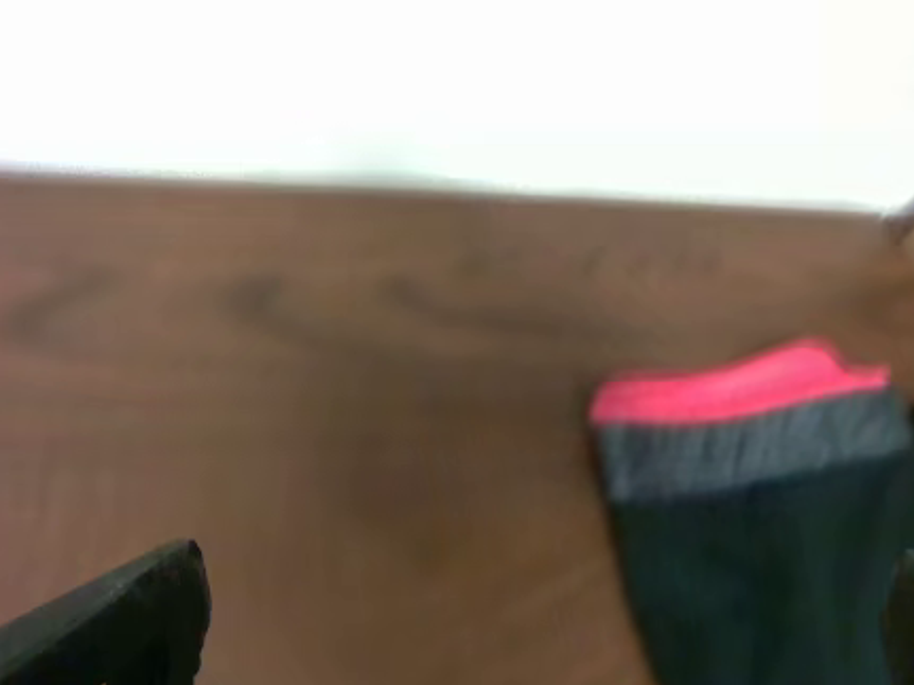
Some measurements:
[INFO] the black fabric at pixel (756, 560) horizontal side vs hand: Right
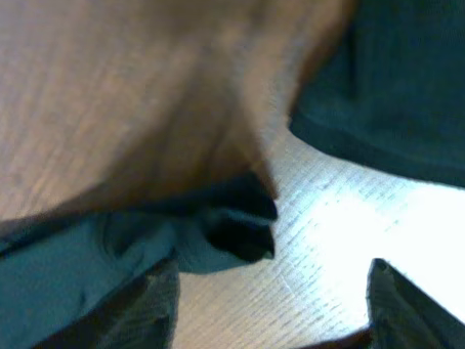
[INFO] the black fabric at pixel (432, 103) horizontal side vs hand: Right
